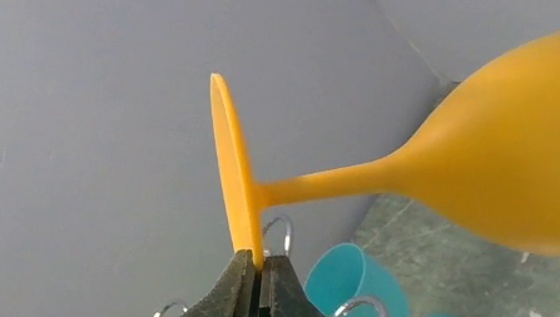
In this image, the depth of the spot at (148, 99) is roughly 682 mm.
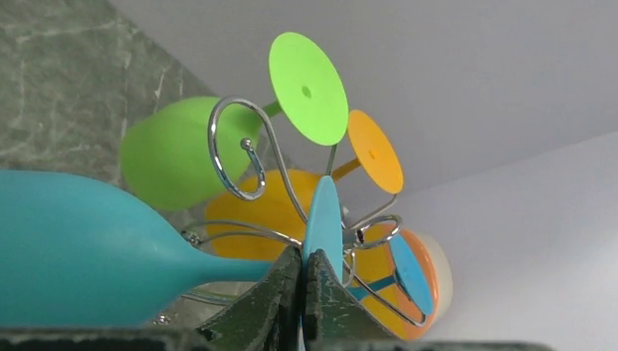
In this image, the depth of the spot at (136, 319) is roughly 166 mm.
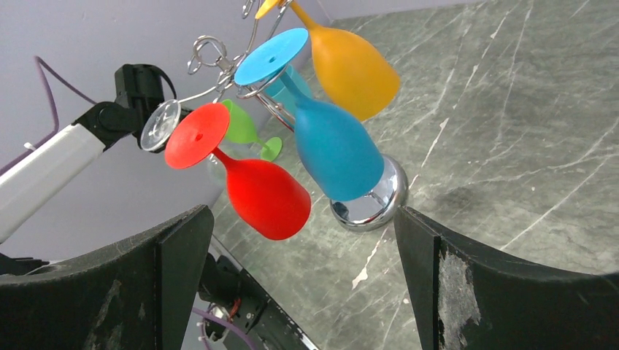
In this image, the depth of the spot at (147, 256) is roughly 91 mm.
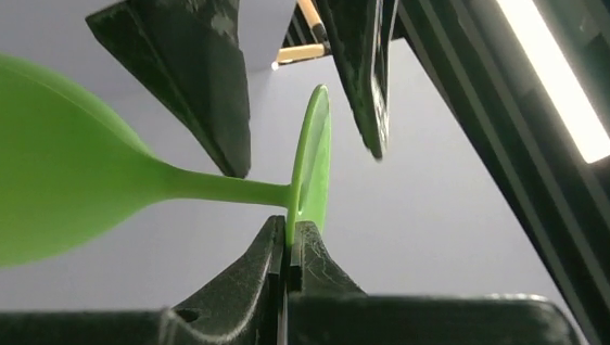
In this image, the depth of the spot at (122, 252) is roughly 683 mm.
